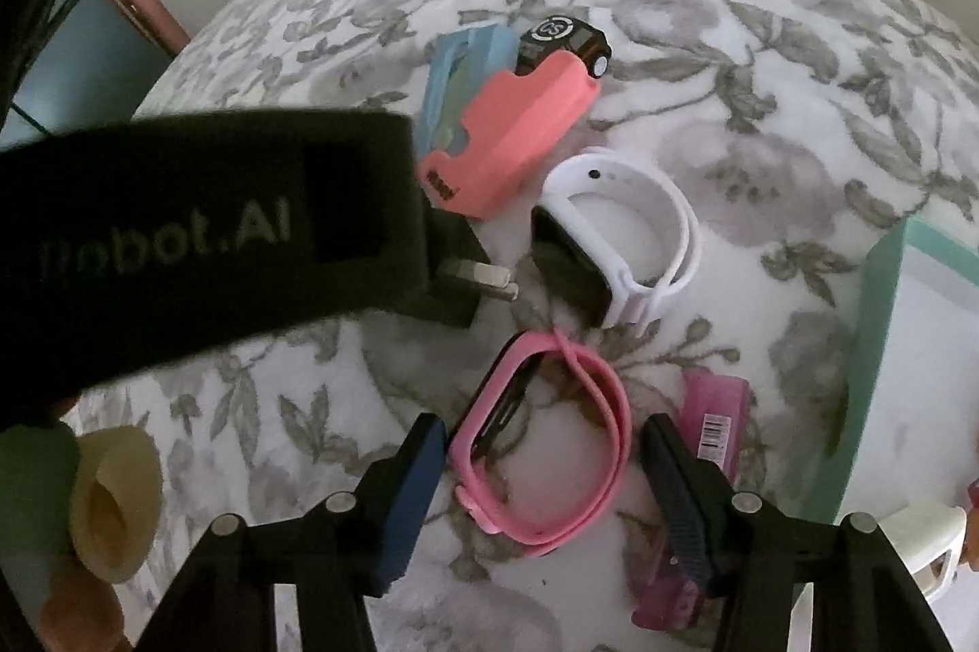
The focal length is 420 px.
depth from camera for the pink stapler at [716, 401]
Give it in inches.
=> 4.4 inches
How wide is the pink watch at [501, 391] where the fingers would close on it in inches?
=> 1.9 inches
